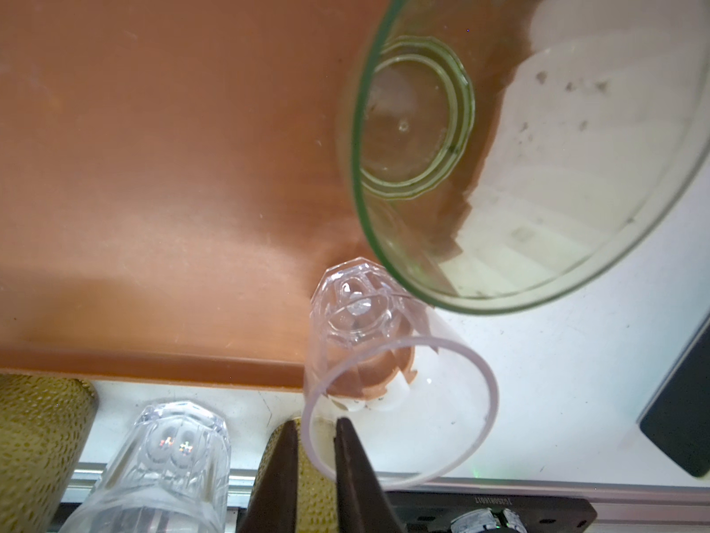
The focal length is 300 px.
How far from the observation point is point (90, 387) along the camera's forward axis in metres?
0.152

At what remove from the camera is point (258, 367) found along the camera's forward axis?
0.166m

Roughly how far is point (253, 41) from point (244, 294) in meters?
0.102

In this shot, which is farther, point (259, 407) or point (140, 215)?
point (259, 407)

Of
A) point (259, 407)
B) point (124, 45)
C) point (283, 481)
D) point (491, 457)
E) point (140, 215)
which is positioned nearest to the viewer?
point (283, 481)

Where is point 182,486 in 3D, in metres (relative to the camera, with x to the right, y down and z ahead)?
(-0.088, 0.104, 0.140)

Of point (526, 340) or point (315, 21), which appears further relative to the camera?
point (526, 340)

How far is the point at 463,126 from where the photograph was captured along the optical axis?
13.3cm

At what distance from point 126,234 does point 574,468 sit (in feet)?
1.170

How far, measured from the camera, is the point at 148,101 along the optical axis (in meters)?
0.105

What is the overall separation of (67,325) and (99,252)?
4.7cm

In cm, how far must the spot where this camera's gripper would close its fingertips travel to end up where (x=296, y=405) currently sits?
10.6

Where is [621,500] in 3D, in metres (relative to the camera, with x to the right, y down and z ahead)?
(0.229, 0.192, 0.301)

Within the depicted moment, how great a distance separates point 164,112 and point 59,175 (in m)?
0.053

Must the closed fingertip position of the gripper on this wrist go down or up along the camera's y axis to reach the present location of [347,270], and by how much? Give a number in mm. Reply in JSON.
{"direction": "up", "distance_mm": 48}

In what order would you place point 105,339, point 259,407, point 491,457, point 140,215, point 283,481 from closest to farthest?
point 283,481 → point 140,215 → point 105,339 → point 259,407 → point 491,457

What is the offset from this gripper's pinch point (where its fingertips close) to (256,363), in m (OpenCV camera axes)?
(-0.043, 0.002, 0.072)

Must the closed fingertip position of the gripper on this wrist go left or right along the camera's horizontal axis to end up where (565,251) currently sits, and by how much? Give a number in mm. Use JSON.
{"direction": "right", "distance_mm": 68}

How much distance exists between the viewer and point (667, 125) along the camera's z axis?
2.94 inches

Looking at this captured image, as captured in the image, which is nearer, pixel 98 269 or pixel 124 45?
pixel 124 45

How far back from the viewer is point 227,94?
110 millimetres

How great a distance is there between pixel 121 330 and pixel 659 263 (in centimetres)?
29.6

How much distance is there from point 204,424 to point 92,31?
190 mm

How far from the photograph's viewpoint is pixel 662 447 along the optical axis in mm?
240

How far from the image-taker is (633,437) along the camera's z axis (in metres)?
0.263

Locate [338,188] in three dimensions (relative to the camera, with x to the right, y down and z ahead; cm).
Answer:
(-0.9, -3.3, 13.5)

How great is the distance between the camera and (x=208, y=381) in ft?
0.501
